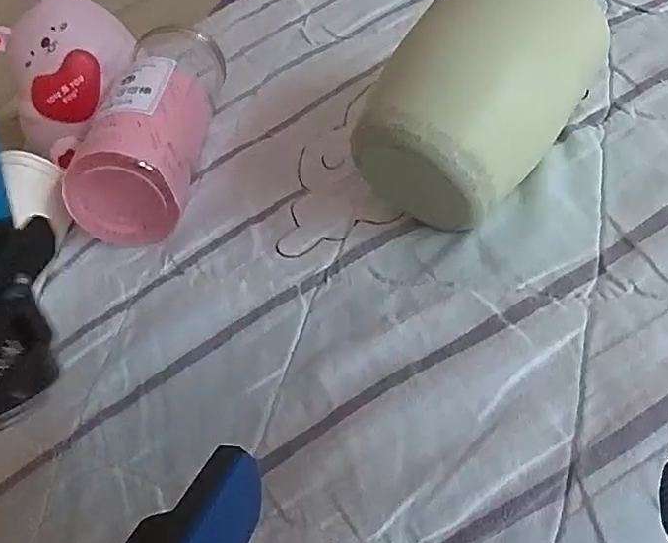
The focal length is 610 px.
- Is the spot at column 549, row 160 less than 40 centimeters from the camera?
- Yes
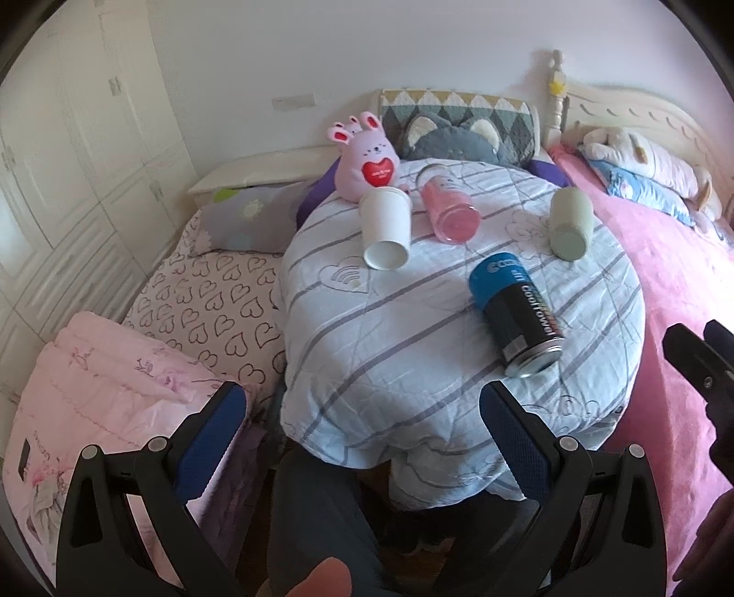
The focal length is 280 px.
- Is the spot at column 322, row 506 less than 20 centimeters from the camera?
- No
